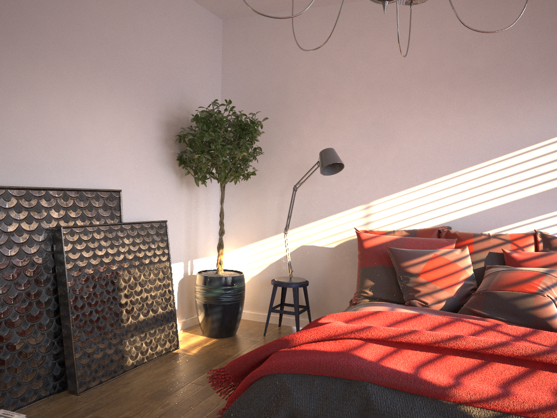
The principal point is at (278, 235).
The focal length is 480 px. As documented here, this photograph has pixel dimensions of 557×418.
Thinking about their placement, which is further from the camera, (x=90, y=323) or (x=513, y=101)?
(x=513, y=101)

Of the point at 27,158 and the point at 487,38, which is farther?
the point at 487,38

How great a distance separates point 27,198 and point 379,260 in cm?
234

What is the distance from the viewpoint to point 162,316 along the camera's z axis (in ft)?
12.0

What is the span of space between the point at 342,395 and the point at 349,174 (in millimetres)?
2581

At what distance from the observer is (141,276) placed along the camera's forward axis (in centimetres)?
349

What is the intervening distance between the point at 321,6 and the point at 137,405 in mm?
3562

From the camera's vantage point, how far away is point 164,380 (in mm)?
3165

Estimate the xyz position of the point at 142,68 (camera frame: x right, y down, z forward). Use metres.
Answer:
(-1.04, -1.27, 3.67)

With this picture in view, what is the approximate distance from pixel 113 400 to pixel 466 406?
1991mm

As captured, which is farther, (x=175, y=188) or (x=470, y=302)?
(x=175, y=188)

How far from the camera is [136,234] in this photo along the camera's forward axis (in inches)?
136

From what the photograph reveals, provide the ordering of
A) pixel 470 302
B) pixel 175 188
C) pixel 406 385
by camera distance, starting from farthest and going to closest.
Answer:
pixel 175 188 → pixel 470 302 → pixel 406 385

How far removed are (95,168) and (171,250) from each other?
1.08 meters

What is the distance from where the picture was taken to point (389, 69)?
4.07 m

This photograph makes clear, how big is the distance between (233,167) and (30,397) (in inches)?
90.6

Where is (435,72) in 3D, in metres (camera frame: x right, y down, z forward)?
(1.28, -1.33, 3.92)

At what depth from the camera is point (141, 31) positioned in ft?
11.9

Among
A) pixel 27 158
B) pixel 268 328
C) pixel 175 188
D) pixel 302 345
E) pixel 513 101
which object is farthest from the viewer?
pixel 268 328

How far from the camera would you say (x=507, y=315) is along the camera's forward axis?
2823mm

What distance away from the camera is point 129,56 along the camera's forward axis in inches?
139

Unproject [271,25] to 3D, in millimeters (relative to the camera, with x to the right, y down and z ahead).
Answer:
(-63, -1946, 4474)

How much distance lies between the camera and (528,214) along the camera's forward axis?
3.71 metres
